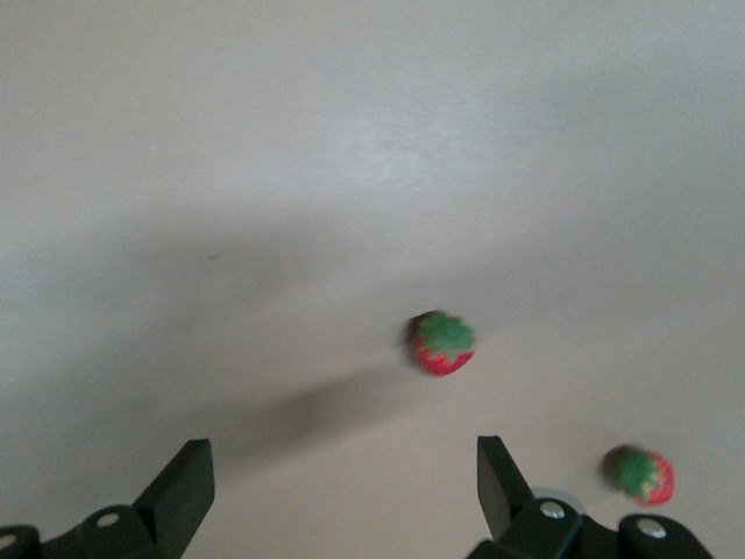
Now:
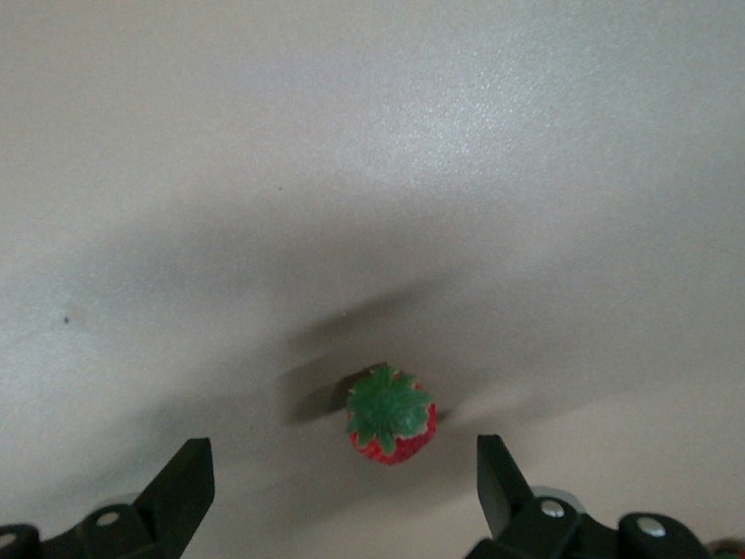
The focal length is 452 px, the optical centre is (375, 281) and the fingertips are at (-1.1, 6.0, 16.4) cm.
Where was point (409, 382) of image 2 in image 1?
[462, 320]
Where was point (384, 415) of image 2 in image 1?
[450, 338]
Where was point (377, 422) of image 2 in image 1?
[445, 342]
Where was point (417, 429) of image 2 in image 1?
[469, 348]
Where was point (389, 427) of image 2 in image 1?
[453, 346]
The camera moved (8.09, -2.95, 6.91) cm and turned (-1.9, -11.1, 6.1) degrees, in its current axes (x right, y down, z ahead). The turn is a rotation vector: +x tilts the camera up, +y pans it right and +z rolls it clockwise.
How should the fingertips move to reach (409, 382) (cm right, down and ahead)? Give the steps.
Same point in image 1: (462, 320)
Lens distortion: small
Without the rotation = (462, 320) rotated by (1.9, 11.1, -6.1) degrees = (560, 292)
Shift in x = 560 − 409 = 151 px
Pixels from centre = 560 − 375 = 185 px
Depth = (focal length × move right − pixels from centre × move ahead) / shift = (452 × 8.09 − 185 × 6.91) / 151 = (3656.68 − 1278.35) / 151 = 2378.33 / 151 = 15.8 cm
Right of the camera = (x − centre x) × depth / focal length = (409 − 375) × 15.8 / 452 = 1.2 cm
Down from the camera = (y − centre y) × depth / focal length = (382 − 281) × 15.8 / 452 = 3.5 cm
From the fingertips = (right, down, depth) − fingertips = (1.2, 3.5, 15.8) − (-1.1, 6.0, 16.4) = (2.3, -2.5, -0.6) cm
Between the fingers? no
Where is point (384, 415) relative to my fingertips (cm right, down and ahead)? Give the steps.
Same point in image 1: (450, 338)
Lens distortion: small
Without the rotation = (450, 338) rotated by (1.9, 11.1, -6.1) degrees = (549, 312)
Shift in x = 549 − 384 = 165 px
Pixels from centre = 549 − 375 = 174 px
Depth = (focal length × move right − pixels from centre × move ahead) / shift = (452 × 8.09 − 174 × 6.91) / 165 = (3656.68 − 1202.34) / 165 = 2454.34 / 165 = 14.9 cm
Right of the camera = (x − centre x) × depth / focal length = (384 − 375) × 14.9 / 452 = 0.3 cm
Down from the camera = (y − centre y) × depth / focal length = (415 − 281) × 14.9 / 452 = 4.4 cm
From the fingertips = (right, down, depth) − fingertips = (0.3, 4.4, 14.9) − (-1.1, 6.0, 16.4) = (1.4, -1.6, -1.5) cm
Between the fingers? maybe
